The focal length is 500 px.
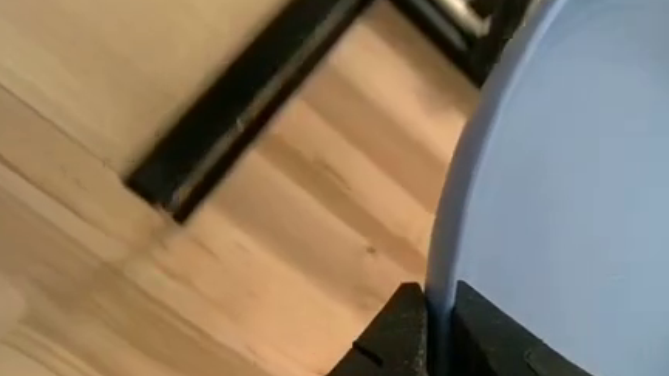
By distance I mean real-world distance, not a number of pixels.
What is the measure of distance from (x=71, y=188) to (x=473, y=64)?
0.877ft

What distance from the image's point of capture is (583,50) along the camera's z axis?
13.2cm

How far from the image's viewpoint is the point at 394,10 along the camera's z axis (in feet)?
1.17

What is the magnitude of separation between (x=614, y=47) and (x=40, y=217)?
0.28 m

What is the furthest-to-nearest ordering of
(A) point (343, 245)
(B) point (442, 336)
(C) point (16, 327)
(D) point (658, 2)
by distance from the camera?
(A) point (343, 245) → (C) point (16, 327) → (D) point (658, 2) → (B) point (442, 336)

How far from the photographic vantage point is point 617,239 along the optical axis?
15.0 cm

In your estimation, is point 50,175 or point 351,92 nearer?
point 50,175

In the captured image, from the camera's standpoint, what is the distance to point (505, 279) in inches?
5.05

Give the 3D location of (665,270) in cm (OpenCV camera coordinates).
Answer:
(11.4, 2.8, 16.0)

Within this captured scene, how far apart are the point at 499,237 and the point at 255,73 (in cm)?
23.4

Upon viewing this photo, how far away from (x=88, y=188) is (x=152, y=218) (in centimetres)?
3.6

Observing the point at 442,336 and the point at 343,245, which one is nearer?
the point at 442,336

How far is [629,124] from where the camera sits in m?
0.15

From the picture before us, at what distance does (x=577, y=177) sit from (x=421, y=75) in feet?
0.76

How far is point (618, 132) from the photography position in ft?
0.48

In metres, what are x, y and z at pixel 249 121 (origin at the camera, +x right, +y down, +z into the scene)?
(-0.051, -0.041, 0.320)

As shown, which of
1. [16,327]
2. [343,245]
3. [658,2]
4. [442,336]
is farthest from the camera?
[343,245]

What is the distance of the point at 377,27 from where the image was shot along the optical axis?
35.1 centimetres

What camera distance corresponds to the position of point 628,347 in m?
0.15

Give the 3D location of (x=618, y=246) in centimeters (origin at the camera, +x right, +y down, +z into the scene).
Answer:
(9.1, 1.9, 15.0)

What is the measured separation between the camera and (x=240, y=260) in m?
0.31

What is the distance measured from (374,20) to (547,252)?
25.4 cm
